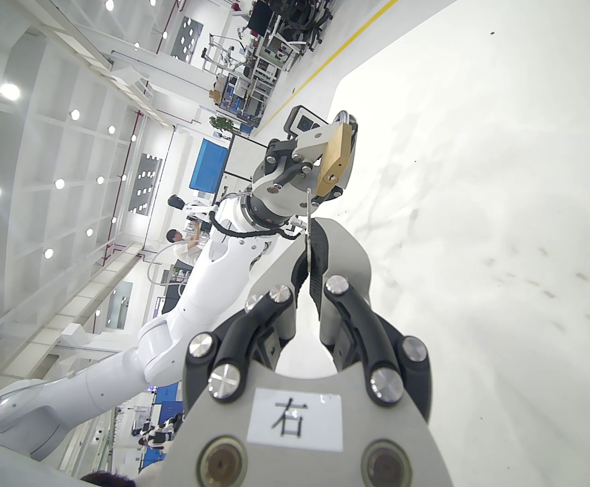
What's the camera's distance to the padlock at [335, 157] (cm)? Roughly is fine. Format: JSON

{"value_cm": 20}

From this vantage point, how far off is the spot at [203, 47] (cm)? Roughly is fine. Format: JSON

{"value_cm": 591}

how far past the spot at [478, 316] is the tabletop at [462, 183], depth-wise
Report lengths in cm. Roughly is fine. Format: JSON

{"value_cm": 5}

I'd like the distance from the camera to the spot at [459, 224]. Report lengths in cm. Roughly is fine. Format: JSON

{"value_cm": 24}

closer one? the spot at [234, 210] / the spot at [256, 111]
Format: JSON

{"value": "spot at [234, 210]"}

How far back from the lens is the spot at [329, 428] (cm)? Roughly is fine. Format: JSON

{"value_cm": 6}

